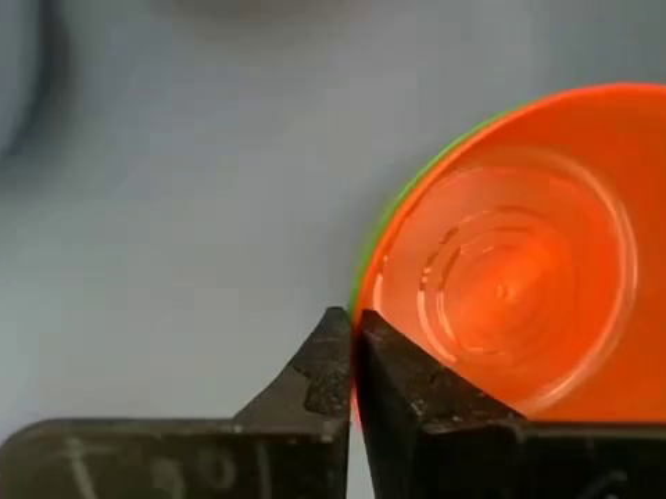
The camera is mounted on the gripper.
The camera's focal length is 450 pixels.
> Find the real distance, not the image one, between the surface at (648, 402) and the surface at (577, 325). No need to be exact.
3 cm
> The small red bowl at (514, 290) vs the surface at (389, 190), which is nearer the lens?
The small red bowl at (514, 290)
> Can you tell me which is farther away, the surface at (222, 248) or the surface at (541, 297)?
The surface at (222, 248)
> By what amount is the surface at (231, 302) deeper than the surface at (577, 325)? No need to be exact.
3 cm
